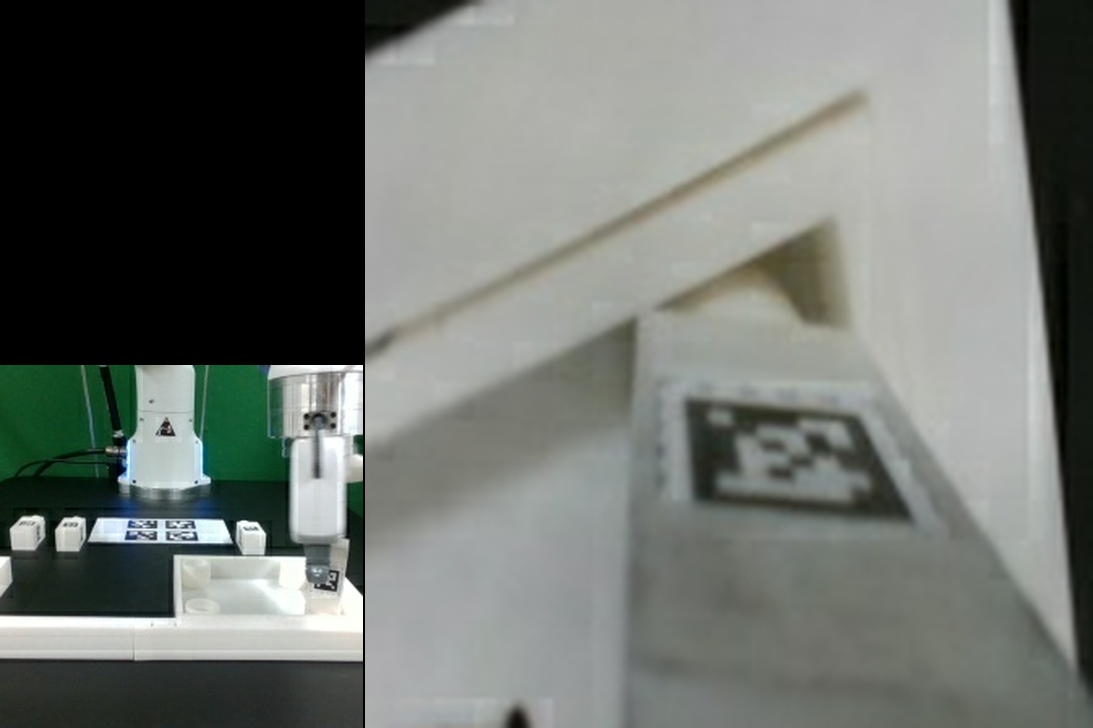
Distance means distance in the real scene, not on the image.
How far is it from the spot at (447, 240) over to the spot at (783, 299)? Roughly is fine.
2 inches
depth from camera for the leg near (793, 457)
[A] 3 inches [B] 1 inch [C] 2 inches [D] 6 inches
[A] 3 inches
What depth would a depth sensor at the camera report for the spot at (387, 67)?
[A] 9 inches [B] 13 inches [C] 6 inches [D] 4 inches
[D] 4 inches
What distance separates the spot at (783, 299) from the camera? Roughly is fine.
5 inches
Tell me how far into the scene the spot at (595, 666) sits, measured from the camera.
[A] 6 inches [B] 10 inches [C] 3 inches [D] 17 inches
[A] 6 inches
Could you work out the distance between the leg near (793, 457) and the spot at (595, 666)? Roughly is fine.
3 inches
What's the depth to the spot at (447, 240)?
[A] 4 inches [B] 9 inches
[A] 4 inches
